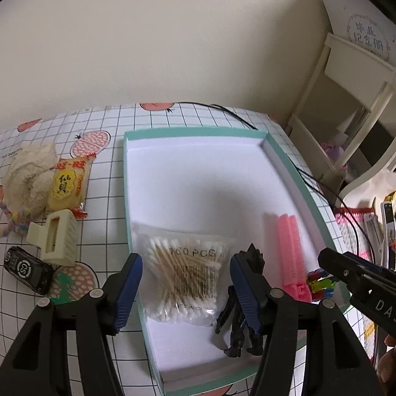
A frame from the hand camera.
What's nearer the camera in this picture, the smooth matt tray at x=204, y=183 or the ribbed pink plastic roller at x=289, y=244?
The ribbed pink plastic roller

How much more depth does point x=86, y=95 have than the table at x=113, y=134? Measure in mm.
46 millimetres

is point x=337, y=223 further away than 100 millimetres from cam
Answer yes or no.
Yes

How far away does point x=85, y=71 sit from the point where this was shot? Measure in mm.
264 millimetres

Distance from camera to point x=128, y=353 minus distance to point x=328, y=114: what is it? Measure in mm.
-317 millimetres

